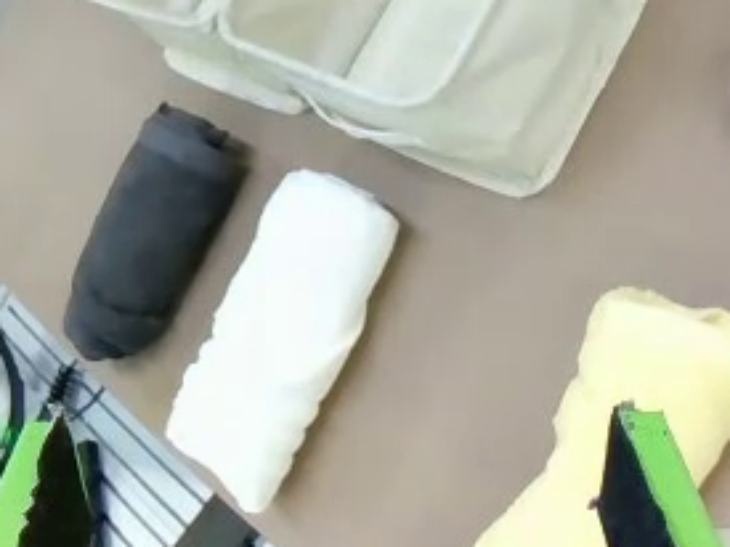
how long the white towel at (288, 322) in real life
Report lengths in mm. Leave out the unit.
207
